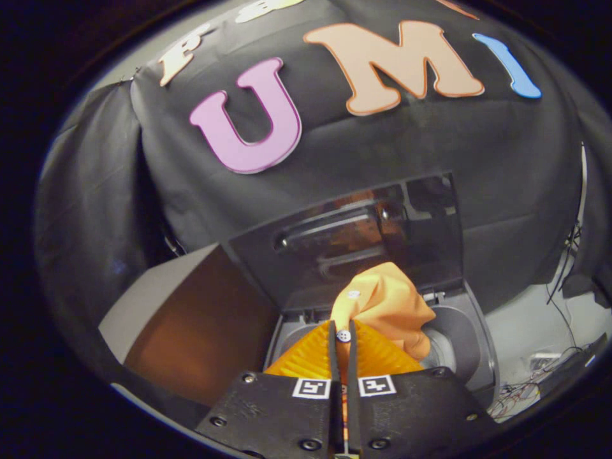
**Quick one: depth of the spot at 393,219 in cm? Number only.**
25.2

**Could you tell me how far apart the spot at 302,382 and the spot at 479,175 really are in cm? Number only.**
52.6

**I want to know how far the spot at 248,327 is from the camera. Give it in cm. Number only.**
32.4

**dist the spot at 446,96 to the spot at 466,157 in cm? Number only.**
16.7

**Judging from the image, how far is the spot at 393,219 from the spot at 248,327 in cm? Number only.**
31.5

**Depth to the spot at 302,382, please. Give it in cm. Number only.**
6.0

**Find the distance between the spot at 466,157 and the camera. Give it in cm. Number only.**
33.1

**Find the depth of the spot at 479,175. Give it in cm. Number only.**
34.0

